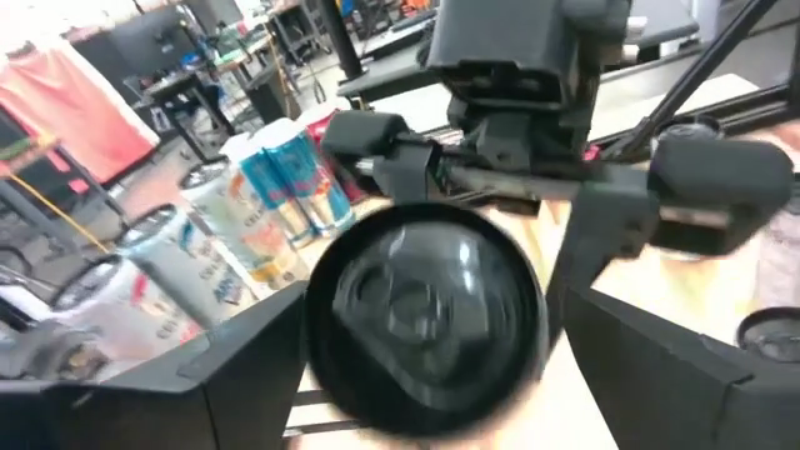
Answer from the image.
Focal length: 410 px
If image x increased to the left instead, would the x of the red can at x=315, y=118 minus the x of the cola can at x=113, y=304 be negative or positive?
negative

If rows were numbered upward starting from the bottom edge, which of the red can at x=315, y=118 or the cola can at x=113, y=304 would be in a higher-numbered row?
the red can

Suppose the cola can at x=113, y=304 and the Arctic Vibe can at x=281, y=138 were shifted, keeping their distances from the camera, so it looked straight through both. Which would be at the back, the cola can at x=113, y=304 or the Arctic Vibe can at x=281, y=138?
the Arctic Vibe can

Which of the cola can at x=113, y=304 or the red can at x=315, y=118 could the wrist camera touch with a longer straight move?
the red can

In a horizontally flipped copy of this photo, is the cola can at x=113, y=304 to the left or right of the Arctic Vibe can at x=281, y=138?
right

